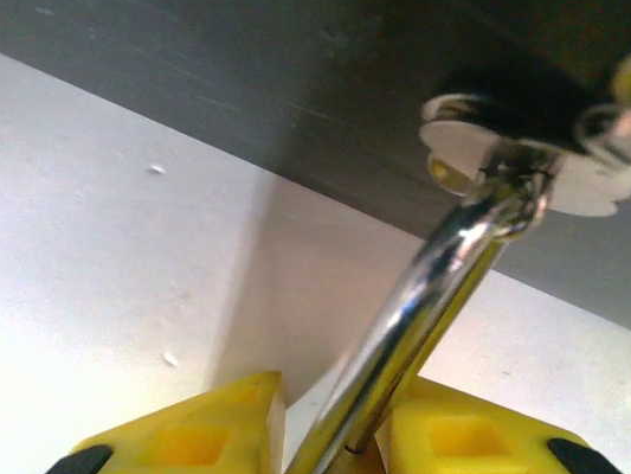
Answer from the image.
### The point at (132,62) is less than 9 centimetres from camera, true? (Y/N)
Y

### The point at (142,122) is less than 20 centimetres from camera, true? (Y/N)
Y

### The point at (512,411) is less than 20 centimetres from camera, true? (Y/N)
Y

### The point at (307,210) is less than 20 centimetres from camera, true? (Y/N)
Y

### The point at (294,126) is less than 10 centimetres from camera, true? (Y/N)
Y

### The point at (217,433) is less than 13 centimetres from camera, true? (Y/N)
Y

